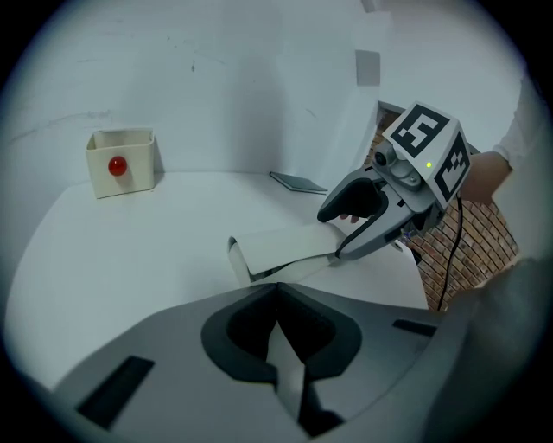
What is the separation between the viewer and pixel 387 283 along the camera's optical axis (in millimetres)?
186

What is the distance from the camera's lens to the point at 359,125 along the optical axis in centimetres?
64.6

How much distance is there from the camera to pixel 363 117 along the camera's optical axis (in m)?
0.611

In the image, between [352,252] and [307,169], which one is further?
[307,169]

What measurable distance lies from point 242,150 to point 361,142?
0.765m

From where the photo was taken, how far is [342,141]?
2.410 ft

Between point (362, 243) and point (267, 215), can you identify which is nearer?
point (362, 243)

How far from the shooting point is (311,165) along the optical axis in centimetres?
69.9

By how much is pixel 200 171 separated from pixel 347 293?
429 mm

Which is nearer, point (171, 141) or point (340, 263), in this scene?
point (340, 263)

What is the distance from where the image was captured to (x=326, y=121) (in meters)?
0.571

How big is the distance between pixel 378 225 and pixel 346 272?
99 millimetres

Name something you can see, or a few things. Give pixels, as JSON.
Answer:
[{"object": "case", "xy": [284, 244]}]

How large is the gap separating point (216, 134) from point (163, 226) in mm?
288

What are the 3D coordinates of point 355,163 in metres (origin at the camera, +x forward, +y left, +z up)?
(0.779, -0.537, 0.401)

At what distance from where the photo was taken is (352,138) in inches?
27.39

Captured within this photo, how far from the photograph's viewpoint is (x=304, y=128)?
503 millimetres

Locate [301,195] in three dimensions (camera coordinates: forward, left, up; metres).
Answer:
(0.431, -0.080, 0.088)
